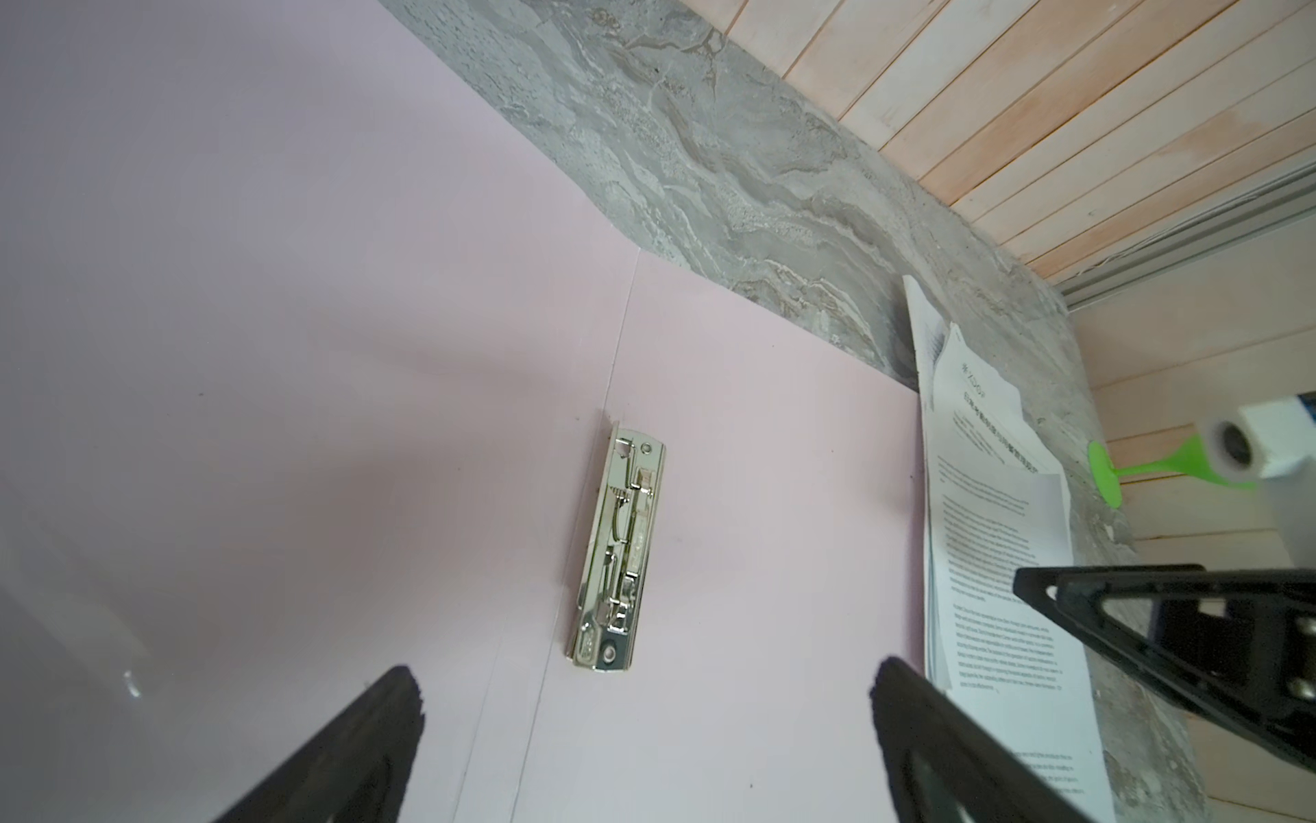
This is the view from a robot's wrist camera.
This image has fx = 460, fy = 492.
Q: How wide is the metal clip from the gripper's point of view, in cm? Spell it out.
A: Three centimetres.
